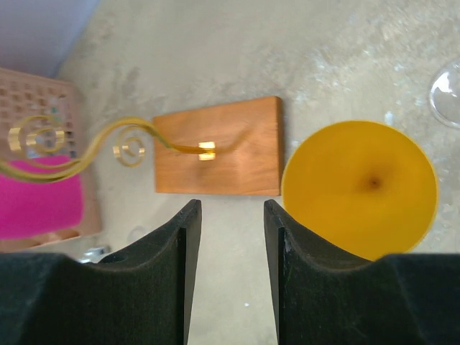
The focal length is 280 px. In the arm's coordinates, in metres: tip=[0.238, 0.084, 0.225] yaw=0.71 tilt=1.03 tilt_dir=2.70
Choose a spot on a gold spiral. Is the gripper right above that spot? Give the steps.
Gold spiral: pixel (74, 167)
Going straight down, the gripper lands at: (336, 190)
Offset right in the picture ≈ -0.159 m
Offset up in the picture ≈ 0.024 m
Picture right, in the arm's axes = (cos(yaw), sin(yaw)) = (cos(0.71), sin(0.71)) = (0.758, 0.652)
Picture up, in the arm's axes = (-sin(yaw), cos(yaw)) = (-0.652, 0.758)
Move = offset right * picture right + offset up * picture up = -0.159 * (0.758, 0.652) + 0.024 * (-0.652, 0.758) = (-0.136, -0.085) m
Target = tip + move = (0.238, 0.084) + (-0.136, -0.085) = (0.102, -0.001) m
Distance to move = sqrt((-0.136)^2 + (-0.085)^2) = 0.160 m
Lined up (within 0.02 m)? 0.160 >= 0.02, so no
